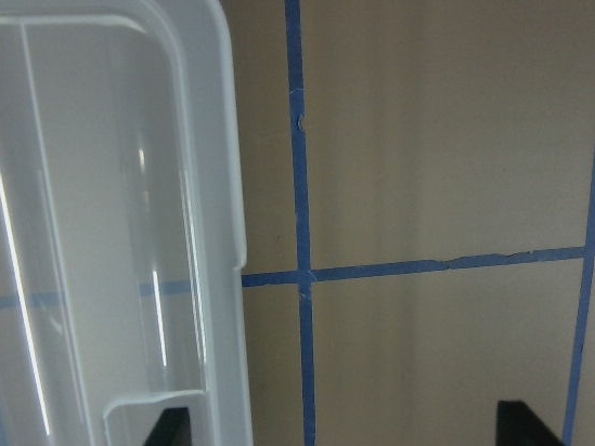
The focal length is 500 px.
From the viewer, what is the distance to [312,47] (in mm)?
341

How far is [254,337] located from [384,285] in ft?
0.358

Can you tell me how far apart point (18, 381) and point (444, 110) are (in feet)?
1.214

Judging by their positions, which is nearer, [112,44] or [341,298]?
[112,44]

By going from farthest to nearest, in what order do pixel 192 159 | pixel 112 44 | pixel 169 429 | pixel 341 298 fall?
pixel 341 298 > pixel 112 44 > pixel 192 159 > pixel 169 429

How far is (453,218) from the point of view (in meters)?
0.385

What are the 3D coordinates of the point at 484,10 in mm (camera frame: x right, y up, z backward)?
(131, 149, -349)

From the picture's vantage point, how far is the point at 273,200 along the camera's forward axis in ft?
1.192

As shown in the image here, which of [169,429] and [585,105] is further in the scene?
[585,105]

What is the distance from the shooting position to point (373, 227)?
1.242 feet

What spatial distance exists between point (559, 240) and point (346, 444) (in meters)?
0.245

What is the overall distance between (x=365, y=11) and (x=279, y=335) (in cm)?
24.4

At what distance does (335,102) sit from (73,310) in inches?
9.42

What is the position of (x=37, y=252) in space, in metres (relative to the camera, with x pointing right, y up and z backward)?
(-0.180, -0.021, -0.350)

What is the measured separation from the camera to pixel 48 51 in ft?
1.050

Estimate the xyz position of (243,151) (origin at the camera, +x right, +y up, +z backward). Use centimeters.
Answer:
(-3.8, 5.0, -35.2)

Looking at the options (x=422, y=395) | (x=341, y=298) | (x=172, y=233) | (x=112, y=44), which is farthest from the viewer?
(x=422, y=395)

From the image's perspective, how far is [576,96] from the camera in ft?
1.228

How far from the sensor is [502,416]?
14.0cm

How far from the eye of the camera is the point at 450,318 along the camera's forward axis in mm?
406

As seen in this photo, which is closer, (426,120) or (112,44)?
(112,44)

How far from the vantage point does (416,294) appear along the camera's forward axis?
397mm

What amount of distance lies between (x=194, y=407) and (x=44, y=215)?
18.3cm
